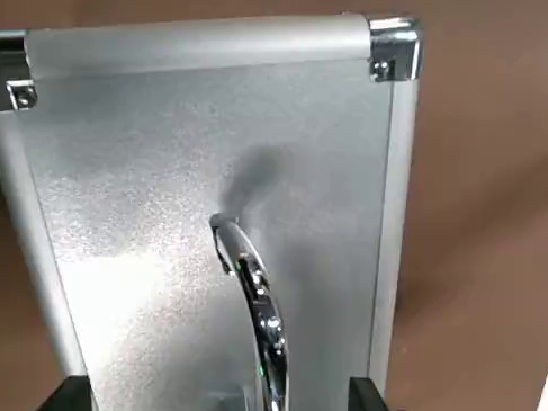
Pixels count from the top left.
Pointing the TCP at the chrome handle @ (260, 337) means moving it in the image up.
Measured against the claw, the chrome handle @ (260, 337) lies right.
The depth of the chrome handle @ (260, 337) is 14.0 cm.
